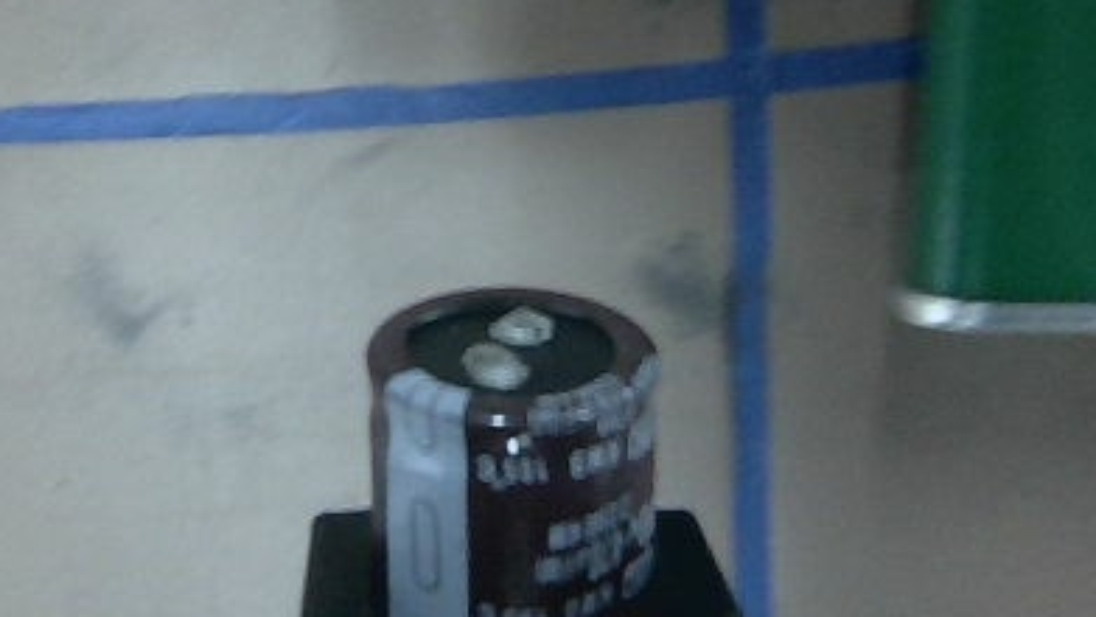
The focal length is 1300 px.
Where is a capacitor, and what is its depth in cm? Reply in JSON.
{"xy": [514, 391], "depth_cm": 13.2}
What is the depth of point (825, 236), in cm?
33.1
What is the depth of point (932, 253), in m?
0.275
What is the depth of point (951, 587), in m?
0.347
